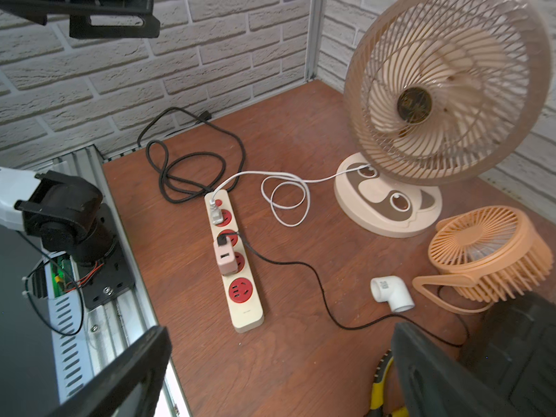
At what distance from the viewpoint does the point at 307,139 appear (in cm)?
60.6

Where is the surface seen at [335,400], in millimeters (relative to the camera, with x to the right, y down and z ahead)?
(74, 231, 303)

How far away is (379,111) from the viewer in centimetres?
34.6

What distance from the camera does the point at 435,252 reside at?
371 millimetres

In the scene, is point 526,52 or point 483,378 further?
point 483,378

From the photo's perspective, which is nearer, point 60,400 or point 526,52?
point 526,52

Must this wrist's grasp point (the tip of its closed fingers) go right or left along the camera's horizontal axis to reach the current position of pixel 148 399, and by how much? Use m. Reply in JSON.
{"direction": "left", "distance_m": 0.047}

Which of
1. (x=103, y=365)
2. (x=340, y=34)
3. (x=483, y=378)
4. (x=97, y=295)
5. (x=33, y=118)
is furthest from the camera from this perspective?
(x=340, y=34)

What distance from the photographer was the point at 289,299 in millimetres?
377

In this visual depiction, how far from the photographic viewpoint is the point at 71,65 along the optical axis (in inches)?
18.84

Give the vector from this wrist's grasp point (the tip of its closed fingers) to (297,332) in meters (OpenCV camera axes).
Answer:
(0.026, 0.122, 0.254)

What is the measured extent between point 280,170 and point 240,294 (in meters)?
0.284

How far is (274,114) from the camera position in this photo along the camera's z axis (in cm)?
66.8

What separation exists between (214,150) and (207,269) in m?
0.292

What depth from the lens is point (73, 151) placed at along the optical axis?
57.4 cm

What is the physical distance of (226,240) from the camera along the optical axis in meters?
0.352

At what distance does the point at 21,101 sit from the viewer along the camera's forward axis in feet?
1.548

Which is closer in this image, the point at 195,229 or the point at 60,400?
the point at 60,400

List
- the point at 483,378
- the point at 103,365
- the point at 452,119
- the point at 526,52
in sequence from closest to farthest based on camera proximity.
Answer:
1. the point at 526,52
2. the point at 483,378
3. the point at 452,119
4. the point at 103,365

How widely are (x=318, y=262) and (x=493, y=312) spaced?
24.6cm

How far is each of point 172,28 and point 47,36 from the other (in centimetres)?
22.6

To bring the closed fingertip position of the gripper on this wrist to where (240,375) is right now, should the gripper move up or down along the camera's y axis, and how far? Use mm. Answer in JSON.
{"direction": "down", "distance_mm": 162}

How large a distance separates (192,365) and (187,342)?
30 millimetres

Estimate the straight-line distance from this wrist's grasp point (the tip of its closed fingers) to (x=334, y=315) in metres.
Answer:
0.299

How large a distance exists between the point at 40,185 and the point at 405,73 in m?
0.508

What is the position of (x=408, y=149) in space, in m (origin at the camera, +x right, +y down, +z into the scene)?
(0.200, -0.084, 0.353)

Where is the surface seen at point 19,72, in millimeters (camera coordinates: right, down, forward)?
(-488, -241, 445)
